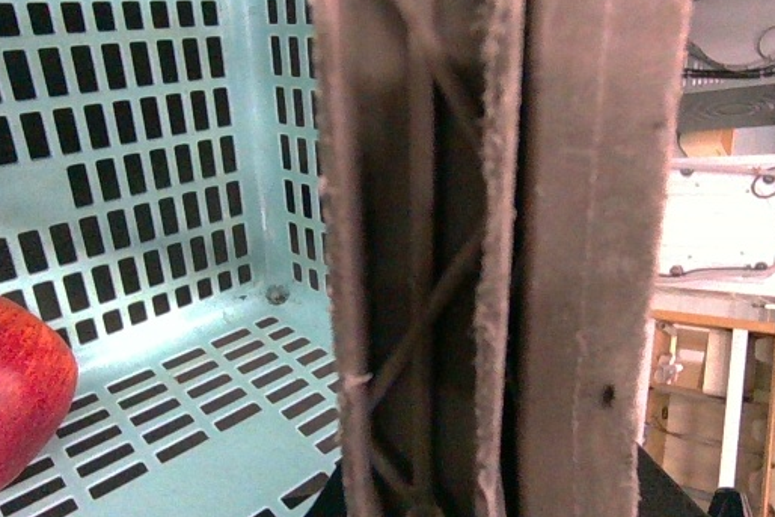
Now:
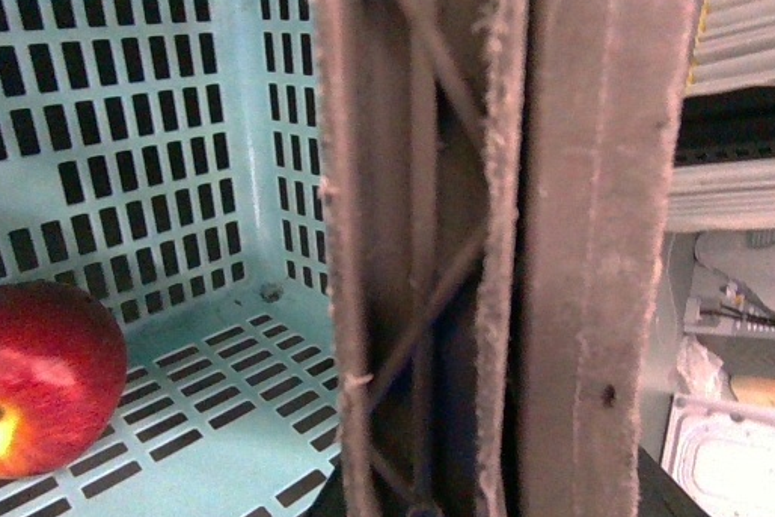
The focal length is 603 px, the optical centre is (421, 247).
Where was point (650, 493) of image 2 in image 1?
on the gripper
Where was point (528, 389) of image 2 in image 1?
on the gripper
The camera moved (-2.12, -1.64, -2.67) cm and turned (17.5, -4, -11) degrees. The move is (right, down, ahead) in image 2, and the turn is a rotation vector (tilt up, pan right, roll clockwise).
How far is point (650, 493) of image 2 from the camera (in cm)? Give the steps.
Same point in image 1: it moves with the camera, so can't triangulate
Depth ≈ 6.8 cm
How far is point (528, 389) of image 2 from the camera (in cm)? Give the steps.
Same point in image 1: it moves with the camera, so can't triangulate
Depth ≈ 5.1 cm
